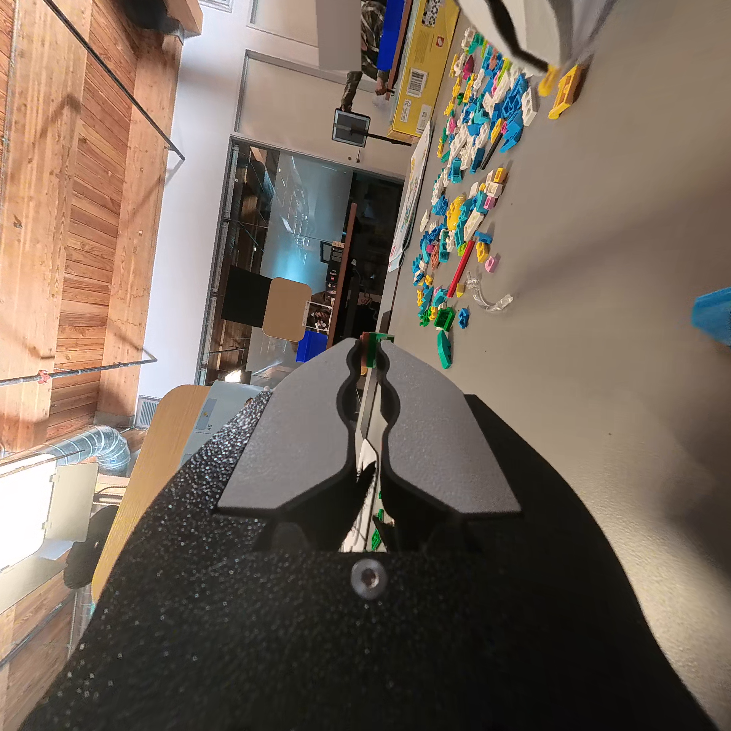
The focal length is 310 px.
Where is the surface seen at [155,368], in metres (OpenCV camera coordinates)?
(-2.590, 0.040, 3.790)

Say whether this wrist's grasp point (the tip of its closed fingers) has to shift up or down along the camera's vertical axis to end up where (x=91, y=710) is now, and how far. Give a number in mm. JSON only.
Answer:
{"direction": "down", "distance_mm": 51}

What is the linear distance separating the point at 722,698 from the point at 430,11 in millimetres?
682

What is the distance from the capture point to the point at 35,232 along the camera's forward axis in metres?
2.367

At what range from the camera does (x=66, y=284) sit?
9.765 ft

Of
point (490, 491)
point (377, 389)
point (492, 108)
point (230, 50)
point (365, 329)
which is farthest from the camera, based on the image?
point (230, 50)

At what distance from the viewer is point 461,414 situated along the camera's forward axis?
0.087 meters

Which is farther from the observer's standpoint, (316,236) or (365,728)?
(316,236)

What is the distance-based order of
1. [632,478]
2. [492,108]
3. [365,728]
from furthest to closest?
1. [492,108]
2. [632,478]
3. [365,728]

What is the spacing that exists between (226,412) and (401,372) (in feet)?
1.561

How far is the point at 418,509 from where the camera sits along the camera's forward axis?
68mm

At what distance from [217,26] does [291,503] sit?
17.850ft

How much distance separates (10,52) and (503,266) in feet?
13.118

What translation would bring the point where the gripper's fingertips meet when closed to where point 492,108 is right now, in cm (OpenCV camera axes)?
(9.9, -19.2, 9.7)

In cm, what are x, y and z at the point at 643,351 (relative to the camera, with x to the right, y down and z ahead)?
(8.5, -0.4, 9.4)

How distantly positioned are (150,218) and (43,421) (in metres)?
2.385

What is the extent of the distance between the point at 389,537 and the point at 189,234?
14.405 feet

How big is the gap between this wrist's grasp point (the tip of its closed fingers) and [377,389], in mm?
404

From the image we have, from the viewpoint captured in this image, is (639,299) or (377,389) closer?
(639,299)

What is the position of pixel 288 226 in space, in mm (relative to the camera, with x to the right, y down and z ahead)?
(-968, -1752, 3871)

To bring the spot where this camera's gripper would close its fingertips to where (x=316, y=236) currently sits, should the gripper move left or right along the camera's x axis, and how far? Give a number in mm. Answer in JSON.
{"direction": "left", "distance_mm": 621}

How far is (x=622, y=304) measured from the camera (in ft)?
0.340

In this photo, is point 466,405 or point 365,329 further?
point 365,329

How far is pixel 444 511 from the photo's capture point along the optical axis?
0.064 metres

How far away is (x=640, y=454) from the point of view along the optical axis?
89 mm

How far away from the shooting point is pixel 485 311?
198mm

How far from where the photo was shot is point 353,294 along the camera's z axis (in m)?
1.789
